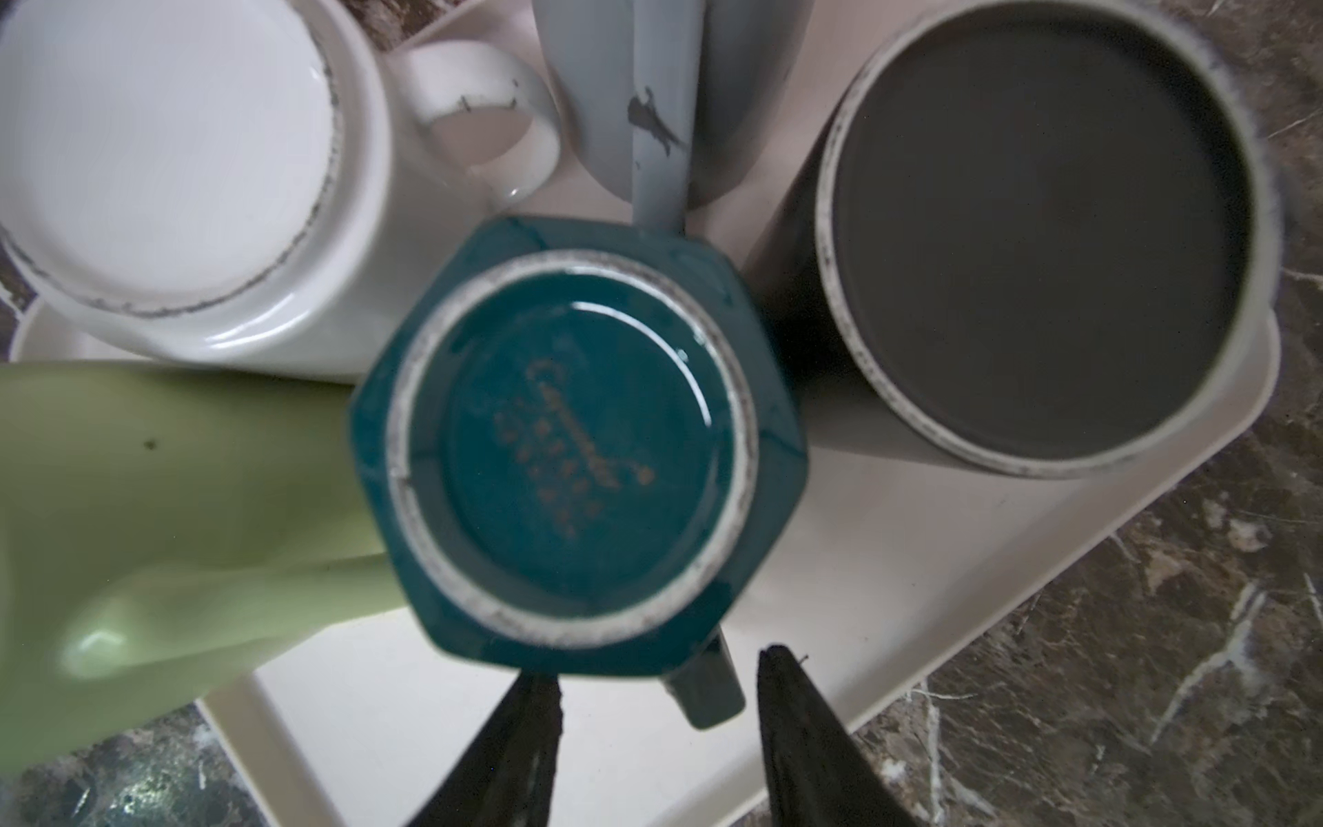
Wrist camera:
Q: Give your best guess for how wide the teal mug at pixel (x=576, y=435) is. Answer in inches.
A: 2.3 inches
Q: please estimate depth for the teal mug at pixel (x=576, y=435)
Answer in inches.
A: 2.4 inches
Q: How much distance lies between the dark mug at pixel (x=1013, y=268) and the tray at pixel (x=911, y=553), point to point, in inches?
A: 4.9 inches
